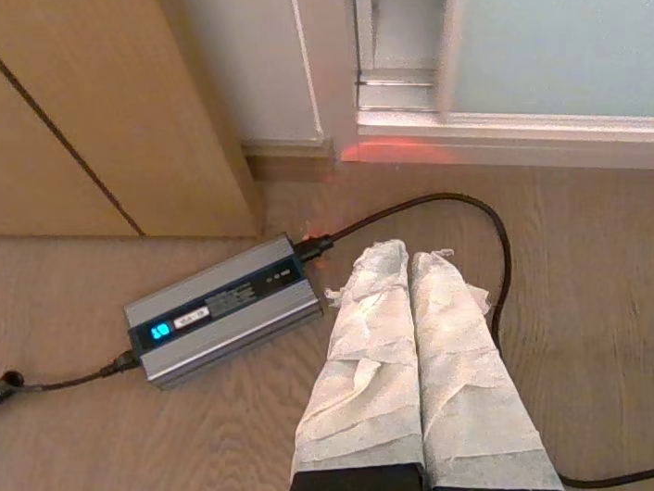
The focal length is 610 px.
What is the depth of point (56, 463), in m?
0.75
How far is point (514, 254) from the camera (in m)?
0.81
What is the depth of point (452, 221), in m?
0.83
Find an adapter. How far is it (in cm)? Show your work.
Pixel: (246, 298)
Opposite edges: (134, 352), (305, 275)
Span in pixels = √((305 - 134)² + (352 - 275)²) = 188 px
Real span ≈ 22.8 cm
Depth = focal length · real span / span in pixels = 610 · 22.8 / 188 = 74.0 cm
